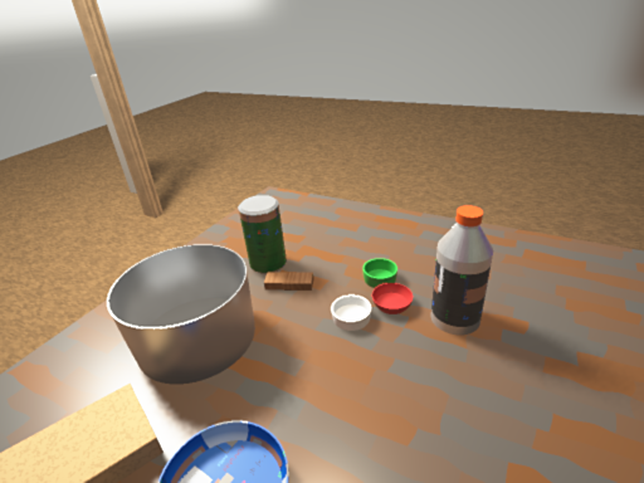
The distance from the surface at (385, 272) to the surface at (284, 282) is 7in.
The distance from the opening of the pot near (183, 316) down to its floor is 4in.
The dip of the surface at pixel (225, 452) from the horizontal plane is 0 deg.
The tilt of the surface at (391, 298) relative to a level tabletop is 2 deg.
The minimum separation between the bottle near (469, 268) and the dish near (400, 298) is 1in.
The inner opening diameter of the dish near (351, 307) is 2in.
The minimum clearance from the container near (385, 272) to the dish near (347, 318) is 2in.
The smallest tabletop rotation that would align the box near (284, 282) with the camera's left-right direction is 6 deg.
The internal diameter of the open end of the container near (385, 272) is 2in.
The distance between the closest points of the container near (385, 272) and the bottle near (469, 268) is 3in.
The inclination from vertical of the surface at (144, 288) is 2 deg.
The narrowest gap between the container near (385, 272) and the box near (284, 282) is 3in.
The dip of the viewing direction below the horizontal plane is 32 deg.
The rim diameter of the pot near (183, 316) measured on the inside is 7in.
